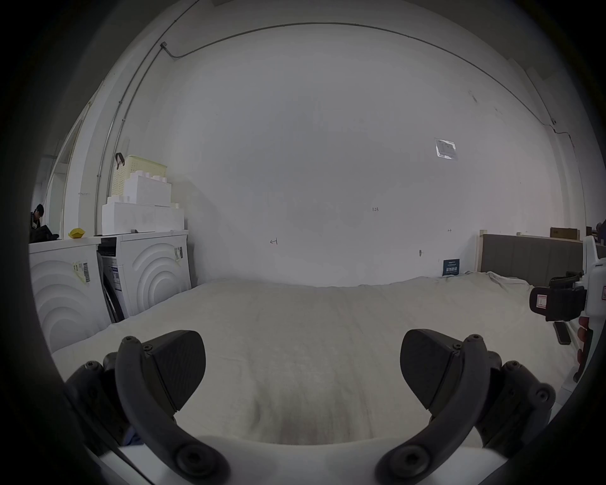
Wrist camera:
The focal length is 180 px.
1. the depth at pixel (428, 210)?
Around 102.9 cm.
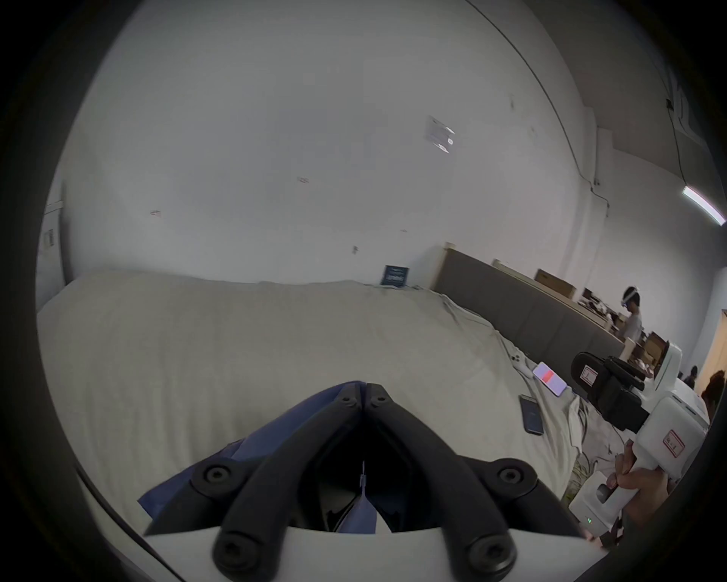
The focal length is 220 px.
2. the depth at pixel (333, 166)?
Around 84.9 cm.
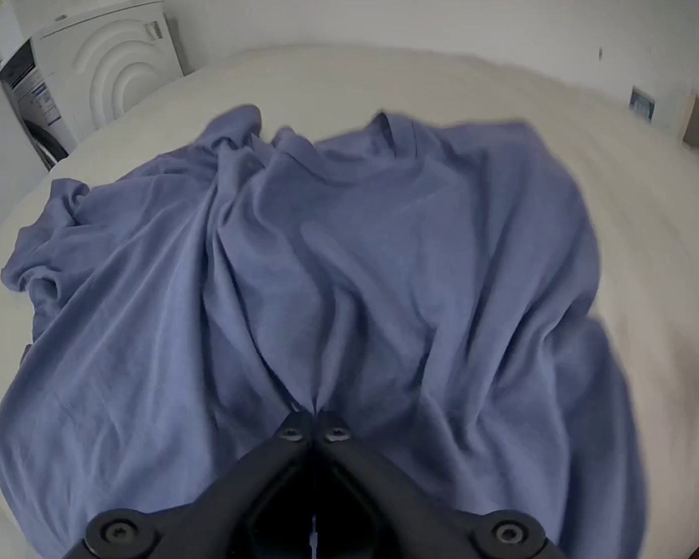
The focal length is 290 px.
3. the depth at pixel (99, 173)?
Around 31.1 cm.
